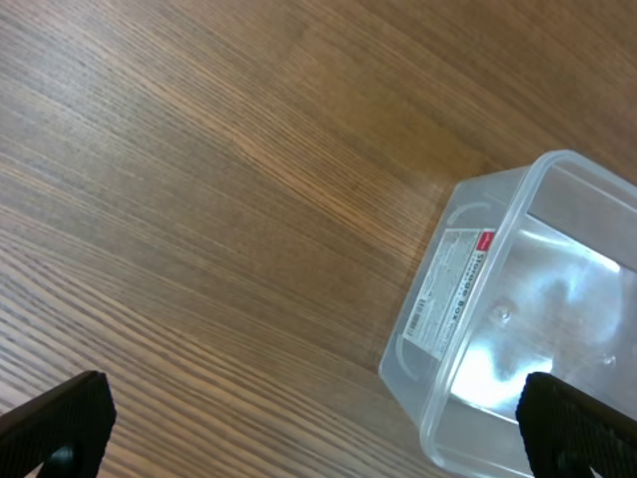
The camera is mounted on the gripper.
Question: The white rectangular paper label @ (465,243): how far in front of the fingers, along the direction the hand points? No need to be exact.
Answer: 0.17 m

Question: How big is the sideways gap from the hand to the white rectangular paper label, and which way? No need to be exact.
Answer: Right 0.09 m

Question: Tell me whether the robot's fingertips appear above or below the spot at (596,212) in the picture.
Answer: Below

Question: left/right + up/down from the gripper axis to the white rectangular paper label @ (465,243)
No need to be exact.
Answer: Right 0.09 m; down 0.05 m

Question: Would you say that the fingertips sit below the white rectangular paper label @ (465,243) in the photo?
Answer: Yes

